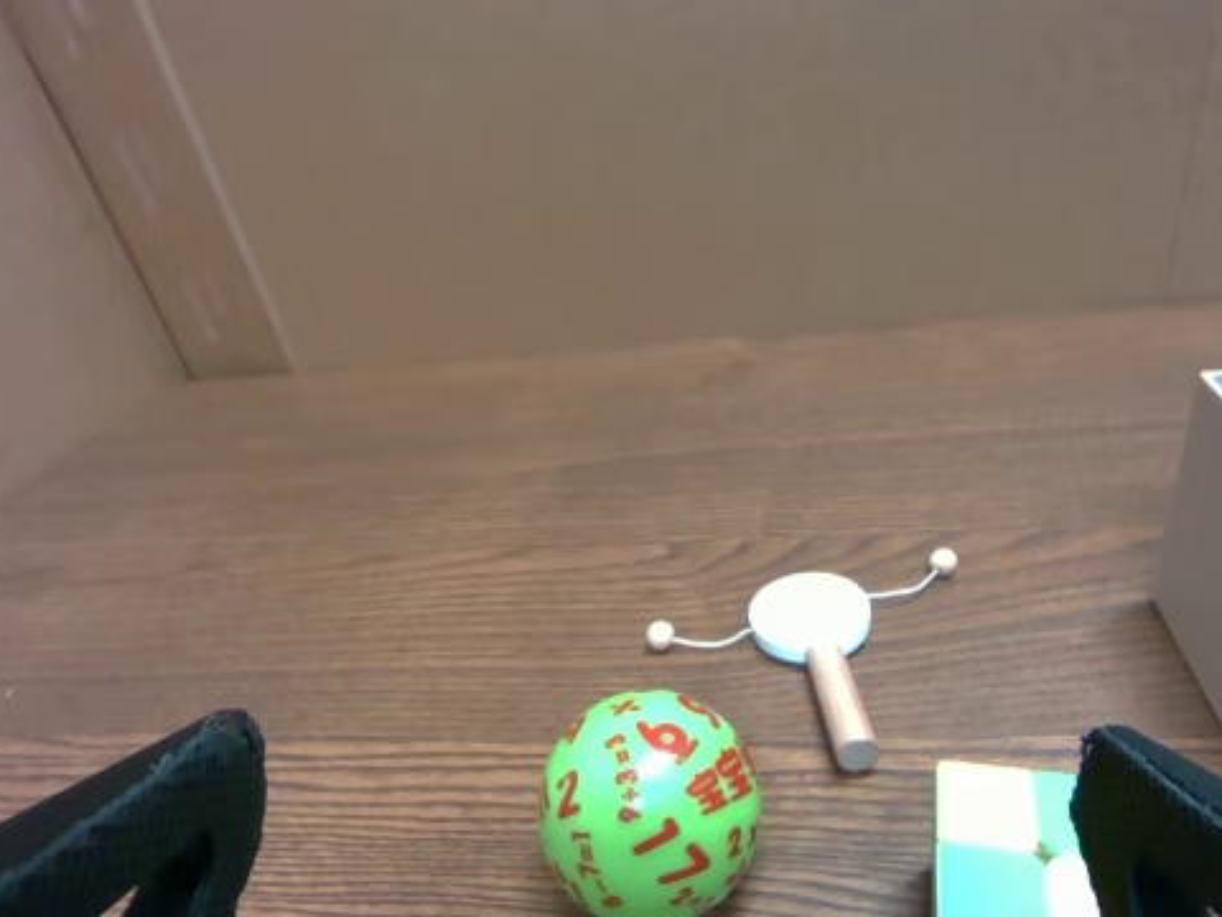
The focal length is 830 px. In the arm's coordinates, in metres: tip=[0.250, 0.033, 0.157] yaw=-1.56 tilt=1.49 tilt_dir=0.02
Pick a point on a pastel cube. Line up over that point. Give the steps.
Pastel cube: pixel (1014, 836)
Going straight down, the gripper lands: below the image
Gap right in the image ≈ 0.071 m
Gap up in the image ≈ 0.063 m
Image right, in the arm's axes = (cos(yaw), sin(yaw)) = (cos(-1.56), sin(-1.56)) = (0.011, -1.000)
Image up, in the arm's axes = (-sin(yaw), cos(yaw)) = (1.000, 0.011)
Move = gap right × image right + gap up × image up = 0.071 × (0.011, -1.000) + 0.063 × (1.000, 0.011) = (0.064, -0.070) m
Goal = tip + move = (0.250, 0.033) + (0.064, -0.070) = (0.314, -0.037) m
Distance to move = √(0.064² + (-0.070)²) = 0.095 m
Lined up before the move (within 0.02 m)? 0.095 ≥ 0.02, so no
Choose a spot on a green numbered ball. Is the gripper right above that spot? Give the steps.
Green numbered ball: pixel (653, 803)
Going straight down, the gripper lands: below the image
Gap right in the image ≈ -0.019 m
Gap up in the image ≈ 0.075 m
Image right, in the arm's axes = (cos(yaw), sin(yaw)) = (cos(-1.56), sin(-1.56)) = (0.011, -1.000)
Image up, in the arm's axes = (-sin(yaw), cos(yaw)) = (1.000, 0.011)
Move = gap right × image right + gap up × image up = -0.019 × (0.011, -1.000) + 0.075 × (1.000, 0.011) = (0.075, 0.020) m
Goal = tip + move = (0.250, 0.033) + (0.075, 0.020) = (0.325, 0.053) m
Distance to move = √(0.075² + 0.020²) = 0.078 m
Lined up (within 0.02 m)? 0.078 ≥ 0.02, so no
